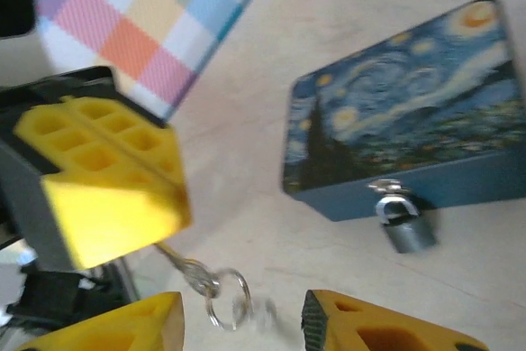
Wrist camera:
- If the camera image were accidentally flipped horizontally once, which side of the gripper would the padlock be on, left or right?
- Left
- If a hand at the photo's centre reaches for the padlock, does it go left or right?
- Right
